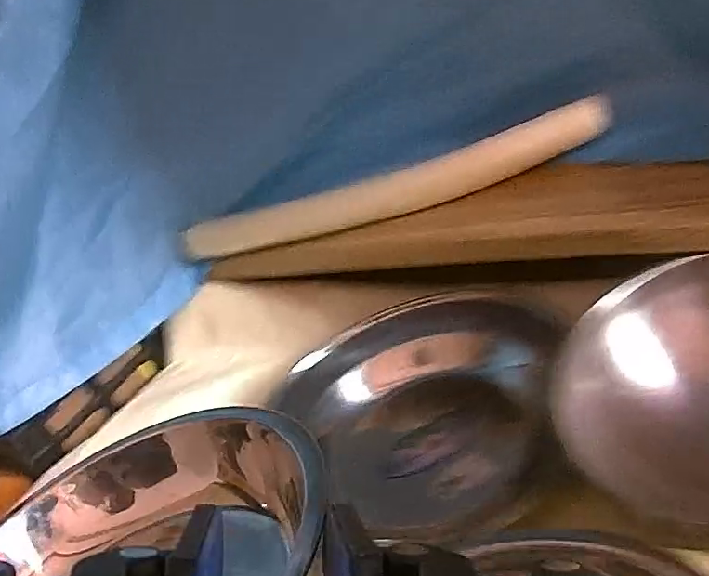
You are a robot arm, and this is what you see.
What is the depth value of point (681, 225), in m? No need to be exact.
0.25
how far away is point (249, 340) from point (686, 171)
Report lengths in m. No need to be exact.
0.27
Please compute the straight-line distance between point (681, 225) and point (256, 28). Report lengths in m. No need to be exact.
0.23
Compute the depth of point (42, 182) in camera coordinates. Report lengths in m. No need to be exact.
0.33
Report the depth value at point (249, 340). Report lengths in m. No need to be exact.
0.42
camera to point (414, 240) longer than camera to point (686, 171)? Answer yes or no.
Yes
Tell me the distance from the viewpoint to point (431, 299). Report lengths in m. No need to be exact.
0.35
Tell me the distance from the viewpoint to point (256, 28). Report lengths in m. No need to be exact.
0.34
